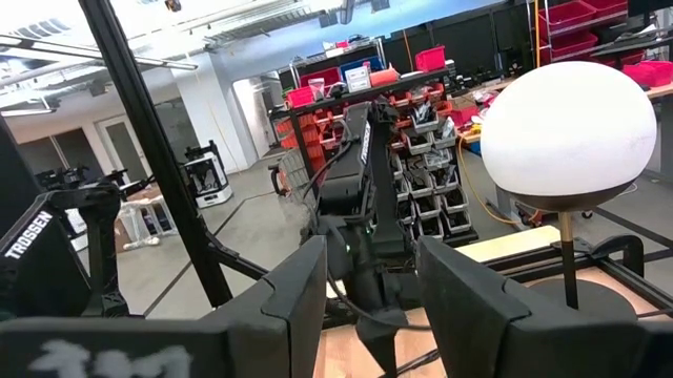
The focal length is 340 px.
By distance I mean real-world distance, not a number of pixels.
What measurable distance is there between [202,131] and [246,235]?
2.588m

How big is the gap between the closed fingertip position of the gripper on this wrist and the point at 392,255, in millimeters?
536

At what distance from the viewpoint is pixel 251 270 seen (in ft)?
2.125

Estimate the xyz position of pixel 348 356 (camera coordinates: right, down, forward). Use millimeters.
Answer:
(19, 293, 600)

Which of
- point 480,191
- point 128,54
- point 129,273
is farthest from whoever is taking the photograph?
point 129,273

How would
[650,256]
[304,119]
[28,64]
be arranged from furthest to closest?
1. [28,64]
2. [304,119]
3. [650,256]

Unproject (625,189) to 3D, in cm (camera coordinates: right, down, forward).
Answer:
(35.0, -0.2, 41.0)

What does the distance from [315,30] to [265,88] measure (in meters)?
1.199

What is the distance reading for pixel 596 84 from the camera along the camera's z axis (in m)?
0.396

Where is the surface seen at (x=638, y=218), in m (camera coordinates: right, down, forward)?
(1.950, 0.179, 2.182)

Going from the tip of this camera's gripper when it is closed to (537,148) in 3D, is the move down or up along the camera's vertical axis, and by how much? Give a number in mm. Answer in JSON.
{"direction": "up", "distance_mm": 71}

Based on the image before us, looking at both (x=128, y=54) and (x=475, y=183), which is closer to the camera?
(x=128, y=54)

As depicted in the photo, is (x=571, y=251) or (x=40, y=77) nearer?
(x=571, y=251)

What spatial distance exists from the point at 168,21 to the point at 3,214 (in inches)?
159.11

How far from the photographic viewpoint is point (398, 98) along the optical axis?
83.98 inches

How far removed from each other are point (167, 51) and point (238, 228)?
10.207 feet

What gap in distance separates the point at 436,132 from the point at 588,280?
1.602 metres

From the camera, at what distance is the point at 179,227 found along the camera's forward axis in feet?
2.018

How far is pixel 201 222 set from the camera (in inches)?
24.84

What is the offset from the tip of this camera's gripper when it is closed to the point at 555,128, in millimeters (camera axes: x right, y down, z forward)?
(249, -93, 293)

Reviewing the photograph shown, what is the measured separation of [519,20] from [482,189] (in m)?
2.592

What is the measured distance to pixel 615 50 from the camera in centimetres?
336.4

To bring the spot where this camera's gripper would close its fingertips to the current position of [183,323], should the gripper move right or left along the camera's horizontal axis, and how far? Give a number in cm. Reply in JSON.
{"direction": "left", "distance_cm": 2.6}

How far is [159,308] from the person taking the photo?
2.706 metres

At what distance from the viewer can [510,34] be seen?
430.7 centimetres

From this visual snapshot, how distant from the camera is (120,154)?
16.895 feet

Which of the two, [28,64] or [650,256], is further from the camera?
[28,64]
